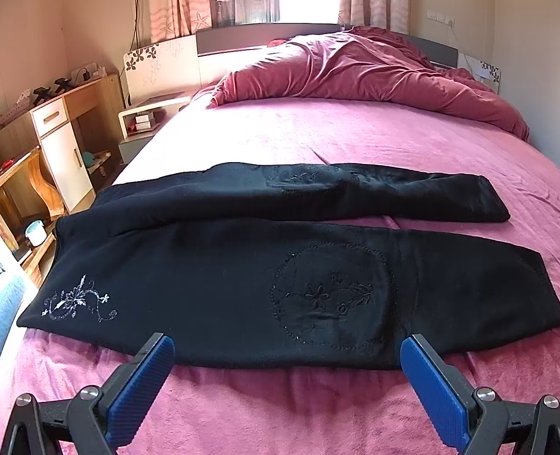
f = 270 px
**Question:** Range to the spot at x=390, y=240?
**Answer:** 0.317 m

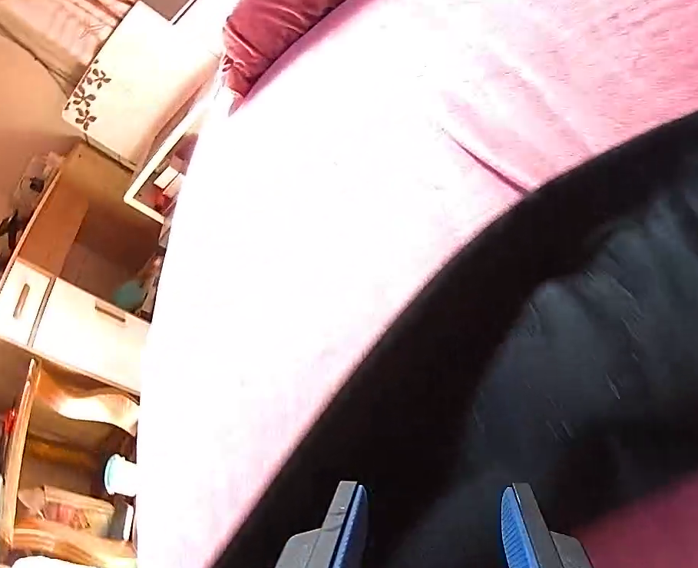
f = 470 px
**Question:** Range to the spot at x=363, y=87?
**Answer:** 0.506 m

